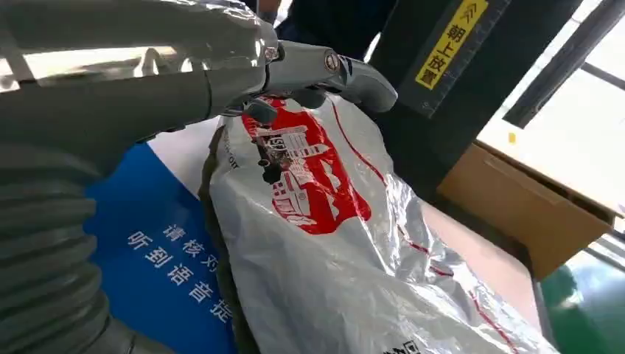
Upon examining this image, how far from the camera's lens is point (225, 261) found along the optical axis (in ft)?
0.719

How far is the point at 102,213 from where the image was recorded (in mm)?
211

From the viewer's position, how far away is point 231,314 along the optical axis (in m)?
0.194

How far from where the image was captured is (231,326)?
0.189 meters

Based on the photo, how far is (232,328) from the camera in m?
0.188

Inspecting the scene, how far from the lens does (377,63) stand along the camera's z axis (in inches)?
14.39

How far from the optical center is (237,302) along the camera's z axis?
0.199 metres

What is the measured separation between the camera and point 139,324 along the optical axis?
17.0 cm

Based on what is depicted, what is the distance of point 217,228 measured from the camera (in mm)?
239
